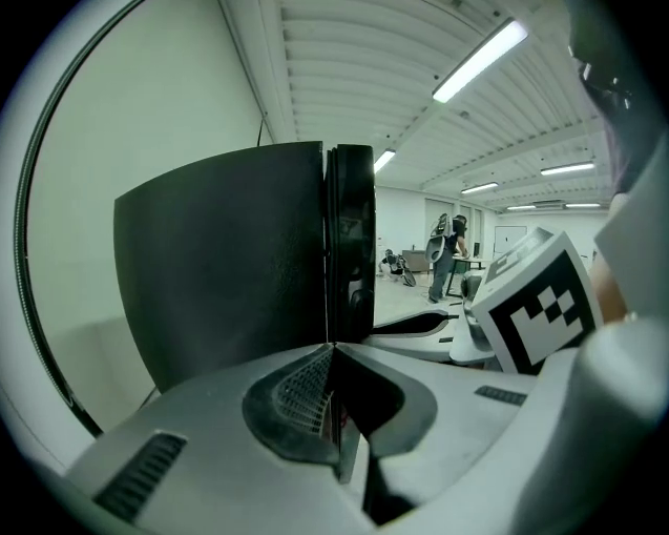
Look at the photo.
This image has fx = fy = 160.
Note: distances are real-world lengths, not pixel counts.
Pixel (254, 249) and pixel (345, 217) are 9.3 centimetres apart.
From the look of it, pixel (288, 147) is 12.6 centimetres from the camera.
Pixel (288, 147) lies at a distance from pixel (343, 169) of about 5.8 centimetres.
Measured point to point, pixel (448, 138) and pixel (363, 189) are 377.8 centimetres apart.
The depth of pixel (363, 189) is 14.2 centimetres.
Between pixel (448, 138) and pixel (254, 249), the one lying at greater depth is pixel (448, 138).
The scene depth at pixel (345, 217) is 14.6 centimetres.
